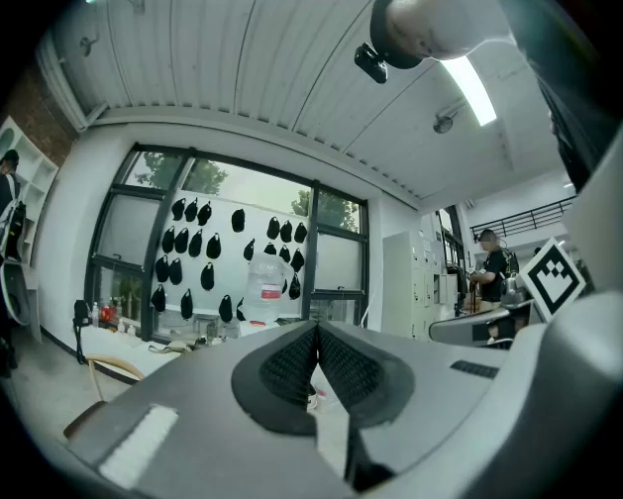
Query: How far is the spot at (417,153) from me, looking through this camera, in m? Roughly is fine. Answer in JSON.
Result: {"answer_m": 1.55}
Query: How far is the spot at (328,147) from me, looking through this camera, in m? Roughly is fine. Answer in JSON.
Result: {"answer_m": 1.71}
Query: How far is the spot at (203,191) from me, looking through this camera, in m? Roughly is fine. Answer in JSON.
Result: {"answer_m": 1.42}
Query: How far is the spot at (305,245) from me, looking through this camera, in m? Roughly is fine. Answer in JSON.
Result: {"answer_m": 1.80}
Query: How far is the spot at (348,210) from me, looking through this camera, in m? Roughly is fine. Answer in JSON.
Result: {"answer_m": 2.24}
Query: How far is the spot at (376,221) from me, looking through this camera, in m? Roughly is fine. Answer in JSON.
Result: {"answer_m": 2.06}
